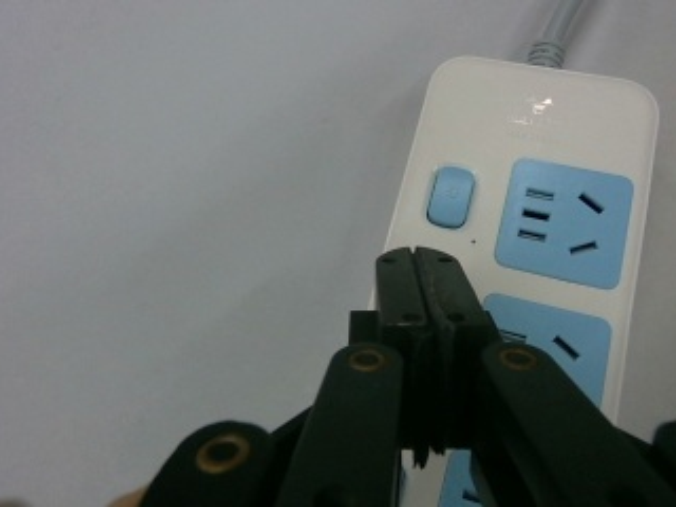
pixel of the power strip:
531,243
straight-line distance the spot at 115,410 to the spot at 60,51 (centimeters):
16.6
distance camera to the spot at 349,140 (centimeters):
18.2
